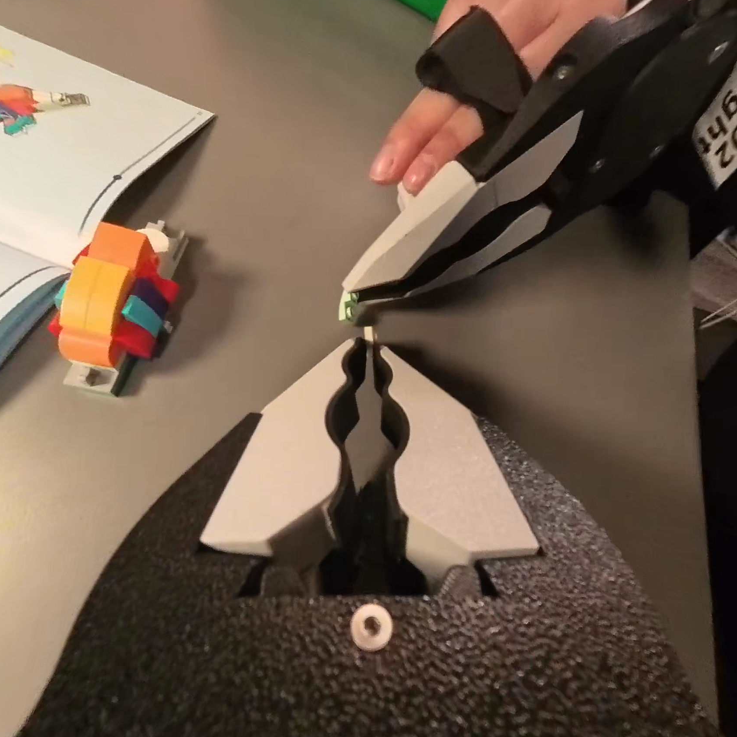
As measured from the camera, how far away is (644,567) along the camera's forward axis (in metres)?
0.153

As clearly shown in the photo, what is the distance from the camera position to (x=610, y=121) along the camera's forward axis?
13.0cm

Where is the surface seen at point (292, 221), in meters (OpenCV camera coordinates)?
(-0.040, -0.076, 0.189)

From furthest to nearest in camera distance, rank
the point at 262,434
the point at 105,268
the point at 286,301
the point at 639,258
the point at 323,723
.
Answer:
the point at 639,258 > the point at 286,301 > the point at 105,268 > the point at 262,434 > the point at 323,723

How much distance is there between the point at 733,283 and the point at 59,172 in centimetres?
226.2

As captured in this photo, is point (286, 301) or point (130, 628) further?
point (286, 301)

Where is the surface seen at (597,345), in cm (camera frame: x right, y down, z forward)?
(13.0, -1.2, 20.0)

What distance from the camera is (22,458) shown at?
0.394 feet

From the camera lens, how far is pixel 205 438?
136 millimetres

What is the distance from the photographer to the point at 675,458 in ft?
0.592

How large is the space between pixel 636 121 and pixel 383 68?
0.650 ft

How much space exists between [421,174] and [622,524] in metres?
0.177

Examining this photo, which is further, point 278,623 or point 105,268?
point 105,268

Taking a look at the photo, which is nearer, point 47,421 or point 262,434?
point 262,434

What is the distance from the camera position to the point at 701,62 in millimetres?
126

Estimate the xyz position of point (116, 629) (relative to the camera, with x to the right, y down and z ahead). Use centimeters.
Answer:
(-3.8, 3.9, 5.1)

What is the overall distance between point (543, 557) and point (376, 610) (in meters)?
0.032

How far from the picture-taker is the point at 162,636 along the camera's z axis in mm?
50

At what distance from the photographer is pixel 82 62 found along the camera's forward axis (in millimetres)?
200

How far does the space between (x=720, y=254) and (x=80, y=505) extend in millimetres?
2359

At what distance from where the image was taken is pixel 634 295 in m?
0.224

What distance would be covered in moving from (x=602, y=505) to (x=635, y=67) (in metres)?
0.168

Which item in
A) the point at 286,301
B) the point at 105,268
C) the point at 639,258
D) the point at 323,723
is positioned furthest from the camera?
the point at 639,258
